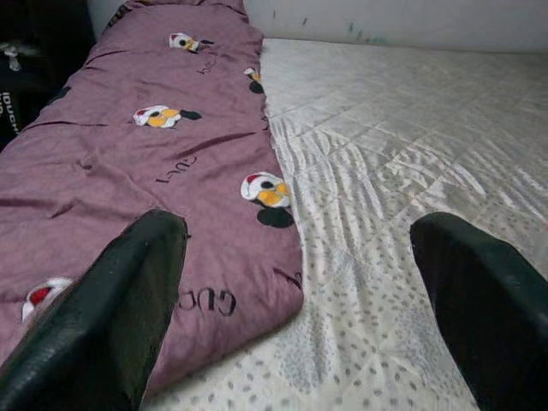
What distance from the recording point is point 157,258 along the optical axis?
0.256ft

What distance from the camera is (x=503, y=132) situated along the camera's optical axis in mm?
858

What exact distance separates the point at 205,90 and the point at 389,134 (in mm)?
453

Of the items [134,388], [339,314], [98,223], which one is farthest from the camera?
[98,223]

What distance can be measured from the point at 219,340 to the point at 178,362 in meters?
0.044

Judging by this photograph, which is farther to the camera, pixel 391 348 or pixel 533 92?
pixel 533 92

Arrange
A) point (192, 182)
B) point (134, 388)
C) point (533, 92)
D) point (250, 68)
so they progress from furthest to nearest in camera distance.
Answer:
point (533, 92), point (250, 68), point (192, 182), point (134, 388)

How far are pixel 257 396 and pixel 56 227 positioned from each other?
34.3 cm

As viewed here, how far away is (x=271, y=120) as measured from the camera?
0.816 metres

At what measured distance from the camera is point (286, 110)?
0.863m

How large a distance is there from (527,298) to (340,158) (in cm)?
65.8

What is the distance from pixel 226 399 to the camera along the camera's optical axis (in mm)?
342

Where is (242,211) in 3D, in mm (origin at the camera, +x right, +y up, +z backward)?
(-47, -13, -524)

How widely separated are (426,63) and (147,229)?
141.5cm

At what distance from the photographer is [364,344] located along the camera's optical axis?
0.398 meters

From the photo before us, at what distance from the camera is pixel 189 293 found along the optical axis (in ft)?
1.165

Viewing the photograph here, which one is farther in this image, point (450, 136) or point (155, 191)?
point (450, 136)

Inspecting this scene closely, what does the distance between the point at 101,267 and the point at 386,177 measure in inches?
25.56

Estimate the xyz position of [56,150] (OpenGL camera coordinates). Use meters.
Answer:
(-0.392, 0.094, -0.625)

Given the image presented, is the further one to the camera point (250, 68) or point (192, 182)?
point (250, 68)

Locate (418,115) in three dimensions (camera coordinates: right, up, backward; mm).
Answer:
(370, 224, -895)

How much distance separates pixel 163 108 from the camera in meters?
0.769

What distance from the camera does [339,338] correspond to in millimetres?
401
